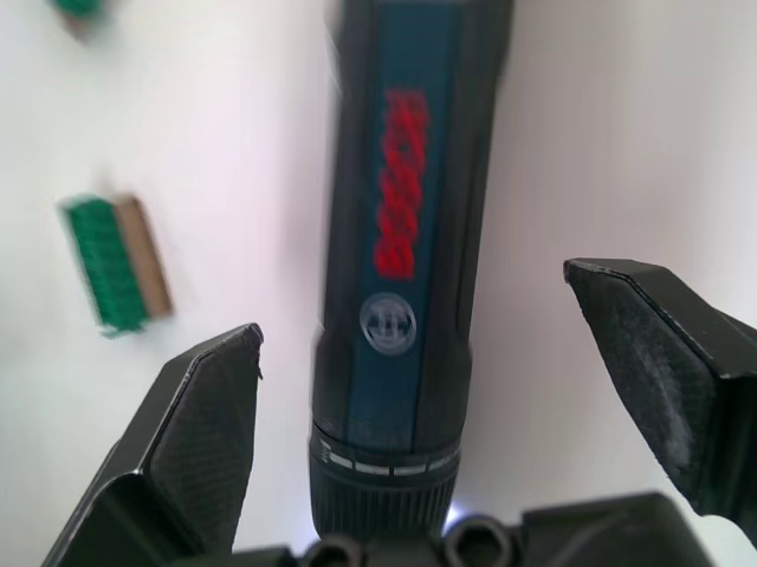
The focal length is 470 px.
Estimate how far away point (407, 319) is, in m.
0.09
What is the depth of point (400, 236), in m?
0.09
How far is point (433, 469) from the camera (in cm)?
10.2
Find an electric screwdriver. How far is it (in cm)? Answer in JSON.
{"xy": [419, 59], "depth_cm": 8.3}
